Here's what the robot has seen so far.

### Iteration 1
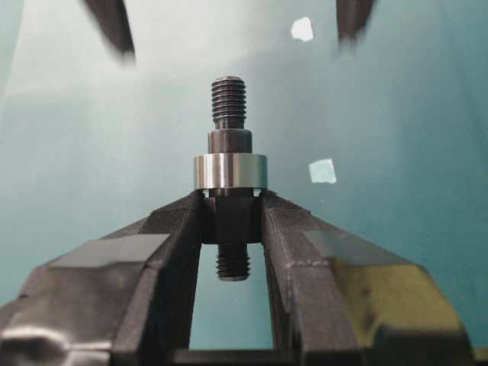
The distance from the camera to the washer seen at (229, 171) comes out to 15.3 centimetres.
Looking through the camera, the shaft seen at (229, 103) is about 15.7 centimetres away.
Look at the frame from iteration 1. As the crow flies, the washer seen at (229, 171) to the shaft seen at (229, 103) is 2.2 centimetres.
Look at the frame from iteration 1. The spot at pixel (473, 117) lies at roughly 22.1 centimetres from the camera.

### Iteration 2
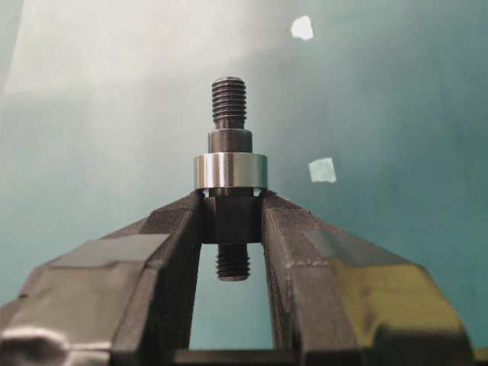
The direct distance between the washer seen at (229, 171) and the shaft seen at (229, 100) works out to 2.4 centimetres.
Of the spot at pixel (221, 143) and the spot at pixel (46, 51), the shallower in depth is the spot at pixel (221, 143).
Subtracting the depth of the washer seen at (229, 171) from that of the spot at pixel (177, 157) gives 9.6 centimetres.
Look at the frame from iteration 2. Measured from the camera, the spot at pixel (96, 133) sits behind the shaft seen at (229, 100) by 9.8 centimetres.
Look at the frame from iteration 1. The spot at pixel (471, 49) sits 22.7 centimetres from the camera.
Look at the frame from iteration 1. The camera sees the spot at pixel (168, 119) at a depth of 24.8 centimetres.
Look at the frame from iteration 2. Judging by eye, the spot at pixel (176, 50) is 25.5 centimetres from the camera.
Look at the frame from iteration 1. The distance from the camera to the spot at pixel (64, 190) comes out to 24.6 centimetres.
